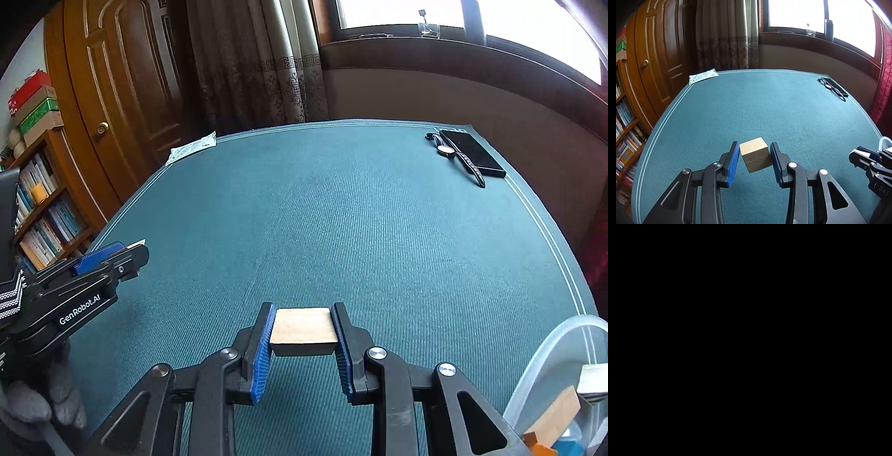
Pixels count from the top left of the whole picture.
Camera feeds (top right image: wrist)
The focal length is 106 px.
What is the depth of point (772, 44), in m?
0.696
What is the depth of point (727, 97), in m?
0.309
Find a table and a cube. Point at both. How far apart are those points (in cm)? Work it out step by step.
Table: at (771, 107), depth ≈ 27.3 cm
Cube: at (755, 156), depth ≈ 10.1 cm
Offset across the image ≈ 7.9 cm
Depth offset = 27.3 - 10.1 = 17.2 cm
Straight-line distance = √(offset across the image² + depth offset²) = √(7.9² + 17.2²) = 18.9 cm
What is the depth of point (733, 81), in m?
0.394
